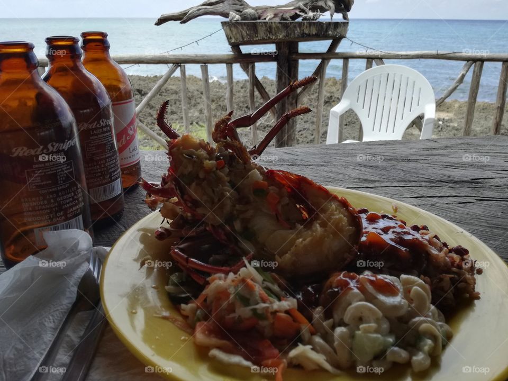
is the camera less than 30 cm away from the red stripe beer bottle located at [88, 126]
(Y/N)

N

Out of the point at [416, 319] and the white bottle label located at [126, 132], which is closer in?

the point at [416, 319]

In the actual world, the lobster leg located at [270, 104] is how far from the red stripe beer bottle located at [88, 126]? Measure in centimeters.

around 17.5 cm

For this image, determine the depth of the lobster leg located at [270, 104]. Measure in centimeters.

around 55.3 cm

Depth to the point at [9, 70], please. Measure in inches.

around 20.0 in

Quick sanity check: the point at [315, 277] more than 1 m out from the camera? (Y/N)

N

